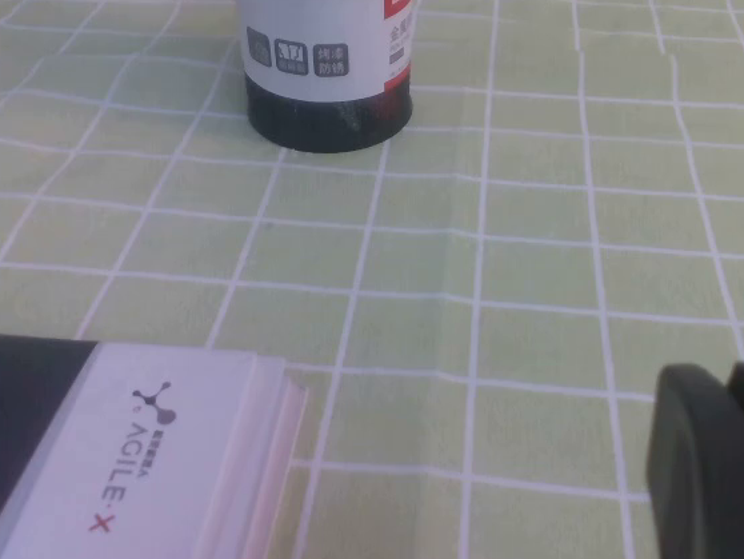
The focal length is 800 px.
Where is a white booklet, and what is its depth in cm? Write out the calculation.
Pixel: (139, 456)
Endpoints: (26, 466), (284, 466)
Size in the image = 284 − 26 = 258 px
True size ≈ 7.4 cm
Depth = focal length × true size / size in the image = 800 × 7.4 / 258 = 22.9 cm
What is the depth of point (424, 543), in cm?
23.3
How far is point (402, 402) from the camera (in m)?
0.271
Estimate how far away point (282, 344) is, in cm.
29.0
